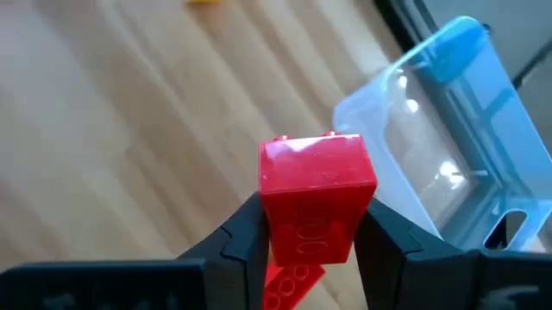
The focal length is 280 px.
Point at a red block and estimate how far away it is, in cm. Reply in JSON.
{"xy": [316, 176], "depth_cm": 7.6}
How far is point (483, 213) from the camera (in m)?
0.313
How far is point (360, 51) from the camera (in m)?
0.294
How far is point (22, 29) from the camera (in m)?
0.187
